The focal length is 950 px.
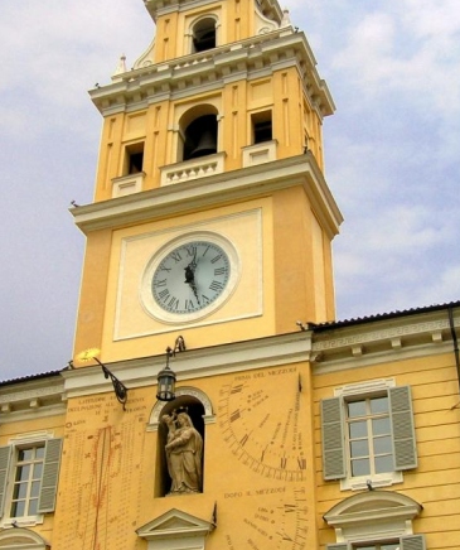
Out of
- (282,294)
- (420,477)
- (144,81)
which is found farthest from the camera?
(144,81)

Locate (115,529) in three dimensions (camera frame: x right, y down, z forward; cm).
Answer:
(-257, 569, 2171)

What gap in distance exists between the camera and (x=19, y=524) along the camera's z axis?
75.9 ft

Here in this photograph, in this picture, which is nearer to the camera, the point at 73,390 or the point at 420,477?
the point at 420,477

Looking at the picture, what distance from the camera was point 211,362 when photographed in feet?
75.6

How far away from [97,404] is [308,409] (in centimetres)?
548

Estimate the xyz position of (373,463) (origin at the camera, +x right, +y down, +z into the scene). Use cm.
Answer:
(305, 399, 2053)

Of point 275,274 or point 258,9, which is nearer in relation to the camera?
point 275,274

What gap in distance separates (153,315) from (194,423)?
319 centimetres

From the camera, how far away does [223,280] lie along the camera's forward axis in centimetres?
2458

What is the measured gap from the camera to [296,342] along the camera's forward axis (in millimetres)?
22335

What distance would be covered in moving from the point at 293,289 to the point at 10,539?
8954 millimetres

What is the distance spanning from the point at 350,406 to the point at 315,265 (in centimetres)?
488

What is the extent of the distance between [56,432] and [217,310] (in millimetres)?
5084

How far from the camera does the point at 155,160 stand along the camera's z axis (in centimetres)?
2762

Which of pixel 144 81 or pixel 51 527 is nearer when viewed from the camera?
pixel 51 527

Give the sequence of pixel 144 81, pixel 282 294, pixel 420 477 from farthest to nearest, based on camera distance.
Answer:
pixel 144 81
pixel 282 294
pixel 420 477

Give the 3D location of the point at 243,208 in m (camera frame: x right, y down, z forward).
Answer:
(0.37, -1.77, 25.46)

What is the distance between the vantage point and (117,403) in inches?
923

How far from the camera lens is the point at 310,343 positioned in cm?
2220

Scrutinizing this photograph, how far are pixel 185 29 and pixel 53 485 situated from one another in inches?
621

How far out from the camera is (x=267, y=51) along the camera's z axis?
28.2 m

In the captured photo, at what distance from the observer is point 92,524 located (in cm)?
2197
